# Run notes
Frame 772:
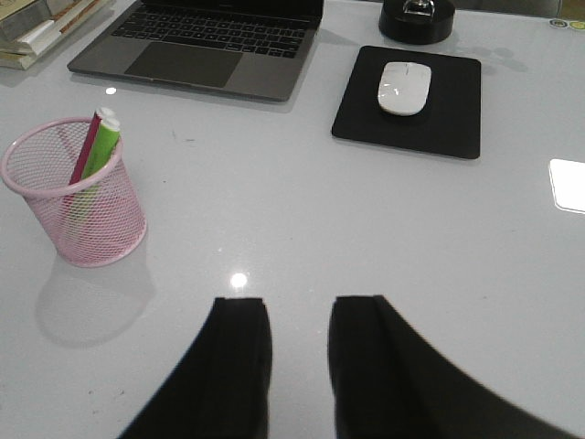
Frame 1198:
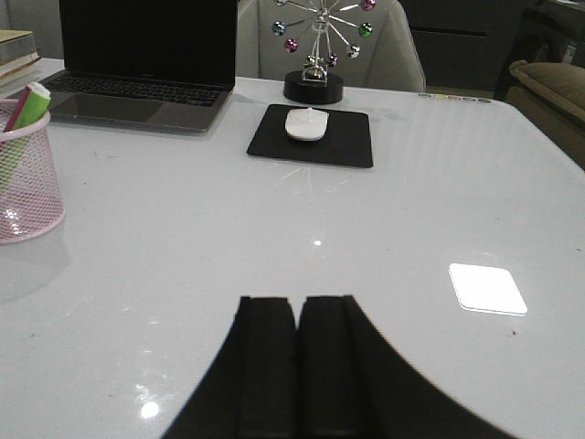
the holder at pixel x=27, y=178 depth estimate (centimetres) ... 37.9
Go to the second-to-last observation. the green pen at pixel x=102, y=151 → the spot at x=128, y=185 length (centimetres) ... 3.9
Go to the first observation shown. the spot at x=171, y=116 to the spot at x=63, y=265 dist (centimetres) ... 22.4
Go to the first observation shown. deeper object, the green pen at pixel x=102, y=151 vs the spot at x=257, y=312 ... green pen at pixel x=102, y=151
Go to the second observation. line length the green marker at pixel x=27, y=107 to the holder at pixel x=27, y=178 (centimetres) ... 6.0
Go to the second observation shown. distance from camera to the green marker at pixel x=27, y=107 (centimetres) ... 38.2
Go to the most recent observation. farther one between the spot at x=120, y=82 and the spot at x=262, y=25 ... spot at x=262, y=25
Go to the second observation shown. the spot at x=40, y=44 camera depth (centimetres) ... 113.4
